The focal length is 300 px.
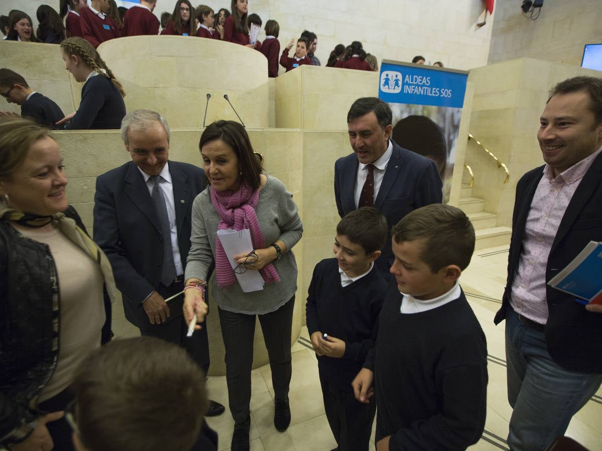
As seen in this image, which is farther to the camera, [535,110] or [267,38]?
[535,110]

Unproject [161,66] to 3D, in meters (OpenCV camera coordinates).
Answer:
(-1.64, -1.85, 3.43)

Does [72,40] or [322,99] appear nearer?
[72,40]

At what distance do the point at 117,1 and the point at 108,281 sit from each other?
680cm

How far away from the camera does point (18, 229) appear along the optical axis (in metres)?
0.98

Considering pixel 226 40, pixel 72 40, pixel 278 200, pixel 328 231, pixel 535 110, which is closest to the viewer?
pixel 278 200

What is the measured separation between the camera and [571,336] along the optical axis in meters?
1.20

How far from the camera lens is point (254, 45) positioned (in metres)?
5.23

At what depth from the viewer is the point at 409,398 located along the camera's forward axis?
1.04 m

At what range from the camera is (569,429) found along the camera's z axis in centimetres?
212

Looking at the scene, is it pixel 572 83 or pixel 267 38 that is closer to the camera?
pixel 572 83

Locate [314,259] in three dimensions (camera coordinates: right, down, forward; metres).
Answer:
(0.14, 0.35, 3.11)

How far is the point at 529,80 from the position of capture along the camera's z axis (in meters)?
6.12

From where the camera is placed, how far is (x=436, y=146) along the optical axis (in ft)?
14.4

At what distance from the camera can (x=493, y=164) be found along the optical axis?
264 inches

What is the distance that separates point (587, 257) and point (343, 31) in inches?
332

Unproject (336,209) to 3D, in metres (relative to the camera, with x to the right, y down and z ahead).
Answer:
(0.35, -0.17, 3.10)

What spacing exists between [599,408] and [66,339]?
3415 millimetres

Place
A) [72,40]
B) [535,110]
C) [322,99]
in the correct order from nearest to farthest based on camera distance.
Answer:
[72,40] < [322,99] < [535,110]

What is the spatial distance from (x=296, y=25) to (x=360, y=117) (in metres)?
6.85

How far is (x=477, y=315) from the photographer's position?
3.53 m

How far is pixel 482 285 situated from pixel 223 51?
465 cm

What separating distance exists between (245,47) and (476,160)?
567 centimetres
